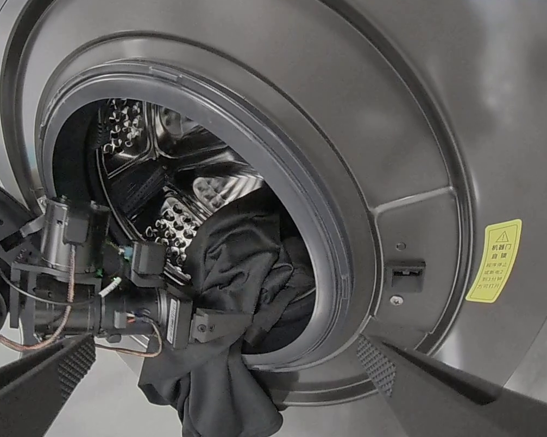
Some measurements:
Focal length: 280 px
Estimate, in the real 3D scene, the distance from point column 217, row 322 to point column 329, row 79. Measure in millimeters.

221 millimeters

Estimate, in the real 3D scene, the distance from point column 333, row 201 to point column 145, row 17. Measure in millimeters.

143 millimeters

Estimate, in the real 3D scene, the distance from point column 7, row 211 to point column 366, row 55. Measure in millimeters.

380 millimeters

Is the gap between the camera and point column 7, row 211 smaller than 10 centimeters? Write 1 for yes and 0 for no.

0

